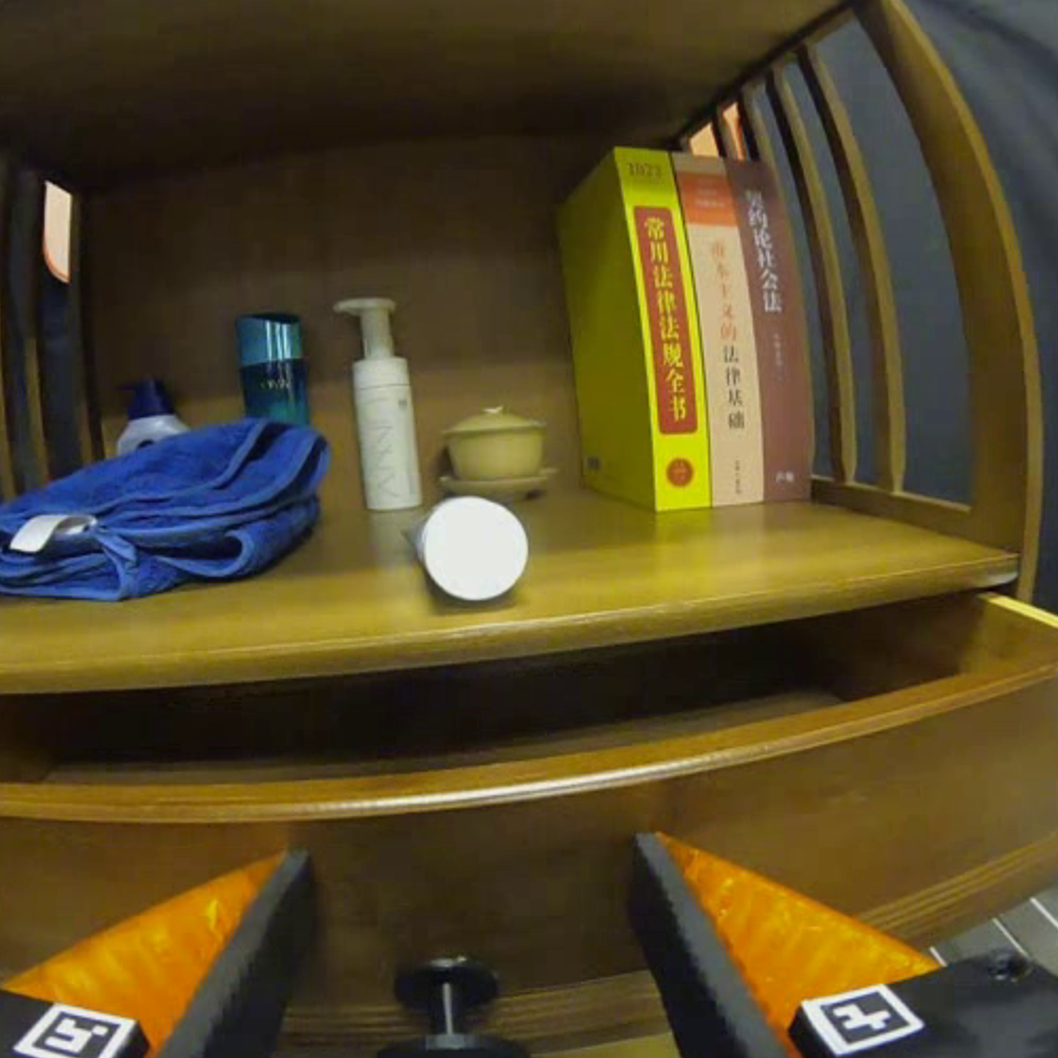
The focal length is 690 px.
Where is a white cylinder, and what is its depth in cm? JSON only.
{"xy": [469, 535], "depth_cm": 24.3}
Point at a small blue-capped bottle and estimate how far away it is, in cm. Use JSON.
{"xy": [270, 333], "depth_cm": 47.1}
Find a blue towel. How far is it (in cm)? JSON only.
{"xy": [196, 503], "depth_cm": 32.0}
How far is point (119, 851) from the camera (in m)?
0.141
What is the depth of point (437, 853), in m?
0.143
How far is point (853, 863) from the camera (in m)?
0.156
